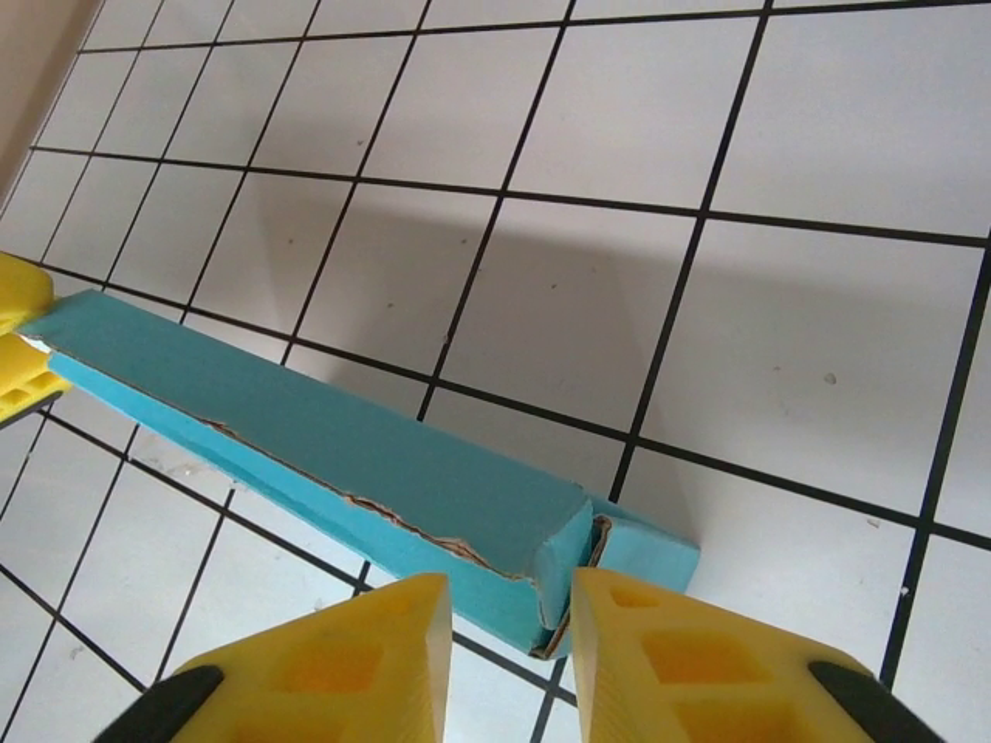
| remaining TCP advance to the turquoise paper box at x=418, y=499 (millimeters) | 25 |
| the turquoise paper box left-right relation to gripper | left |
